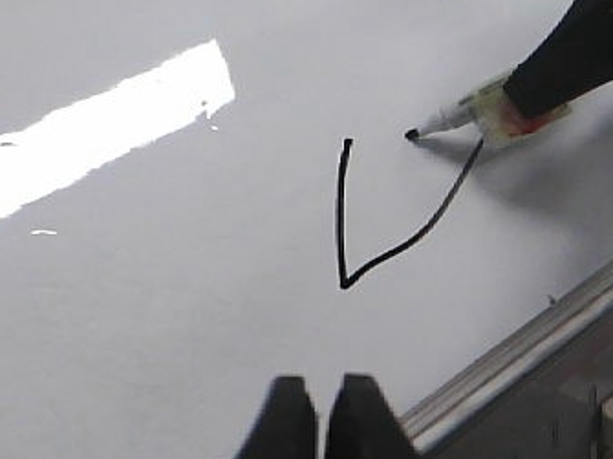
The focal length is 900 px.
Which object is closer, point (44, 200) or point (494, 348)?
point (44, 200)

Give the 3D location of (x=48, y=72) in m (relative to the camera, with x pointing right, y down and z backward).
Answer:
(-0.121, -0.074, -0.424)

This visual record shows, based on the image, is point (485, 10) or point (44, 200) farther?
point (485, 10)

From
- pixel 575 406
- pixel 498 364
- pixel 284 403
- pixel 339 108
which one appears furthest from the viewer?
pixel 575 406

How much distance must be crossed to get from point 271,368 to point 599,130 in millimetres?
252

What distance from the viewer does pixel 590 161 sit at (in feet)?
1.677

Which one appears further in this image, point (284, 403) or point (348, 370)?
point (348, 370)

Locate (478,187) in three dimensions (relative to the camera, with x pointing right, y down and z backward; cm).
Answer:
(9.2, -2.2, -47.9)

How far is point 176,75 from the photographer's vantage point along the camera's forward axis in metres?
0.447

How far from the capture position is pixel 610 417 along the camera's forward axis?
0.592 metres

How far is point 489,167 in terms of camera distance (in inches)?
19.17

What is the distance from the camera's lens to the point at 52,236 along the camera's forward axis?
0.395m

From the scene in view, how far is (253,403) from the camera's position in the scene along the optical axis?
1.289ft

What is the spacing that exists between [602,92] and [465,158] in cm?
11.5

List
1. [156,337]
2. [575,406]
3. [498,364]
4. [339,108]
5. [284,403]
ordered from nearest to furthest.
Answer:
[284,403] < [156,337] < [498,364] < [339,108] < [575,406]

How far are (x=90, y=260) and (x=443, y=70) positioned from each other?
228 millimetres

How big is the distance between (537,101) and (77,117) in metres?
0.221

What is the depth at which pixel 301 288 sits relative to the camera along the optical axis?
1.386ft

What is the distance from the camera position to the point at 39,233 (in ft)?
1.291

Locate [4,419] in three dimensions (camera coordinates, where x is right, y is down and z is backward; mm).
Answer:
(-118, 74, -360)

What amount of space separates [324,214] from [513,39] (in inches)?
7.05

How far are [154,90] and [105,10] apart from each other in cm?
5.0

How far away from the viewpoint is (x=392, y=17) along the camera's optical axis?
1.668 feet
